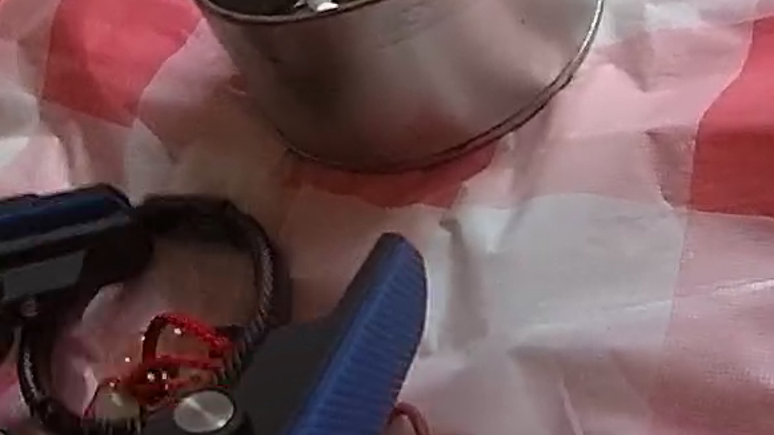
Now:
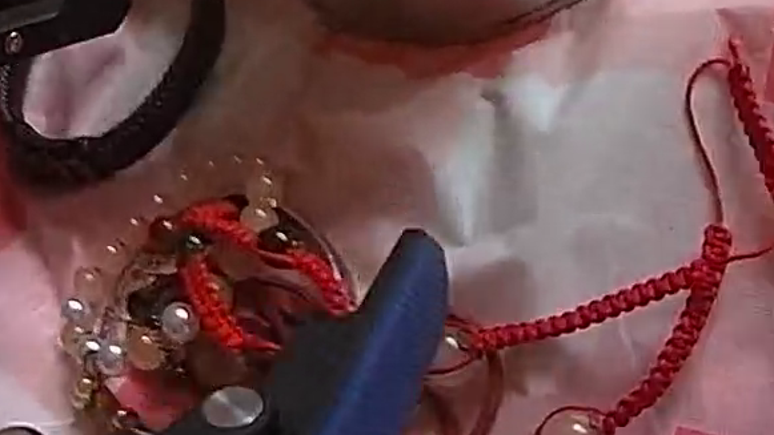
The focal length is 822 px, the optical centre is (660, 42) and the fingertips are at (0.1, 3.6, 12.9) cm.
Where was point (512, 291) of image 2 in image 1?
[473, 399]
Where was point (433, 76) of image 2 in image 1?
[393, 207]
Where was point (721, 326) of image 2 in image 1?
[671, 417]
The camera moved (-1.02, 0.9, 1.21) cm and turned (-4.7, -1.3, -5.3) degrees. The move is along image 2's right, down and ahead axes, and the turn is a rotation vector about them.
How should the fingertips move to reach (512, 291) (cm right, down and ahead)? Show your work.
In image 1: (473, 399)
Lens distortion: too large to triangulate
Estimated depth ~ 13.1 cm
Right of the camera ~ -2.5 cm
Down from the camera ~ 4.2 cm
From the fingertips = (right, down, depth) - fingertips = (-2.5, 4.2, 13.1) - (0.1, 3.6, 12.9) = (-2.6, 0.6, 0.2) cm
Between the fingers? maybe
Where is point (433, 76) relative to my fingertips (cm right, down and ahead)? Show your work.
In image 1: (393, 207)
Lens distortion: too large to triangulate
Estimated depth ~ 16.2 cm
Right of the camera = (x - centre x) * depth / focal length = (433 - 660) * 16.2 / 822 = -4.5 cm
Down from the camera = (y - centre y) * depth / focal length = (76 - 42) * 16.2 / 822 = 0.7 cm
From the fingertips = (right, down, depth) - fingertips = (-4.5, 0.7, 16.2) - (0.1, 3.6, 12.9) = (-4.6, -2.9, 3.3) cm
Between the fingers? no
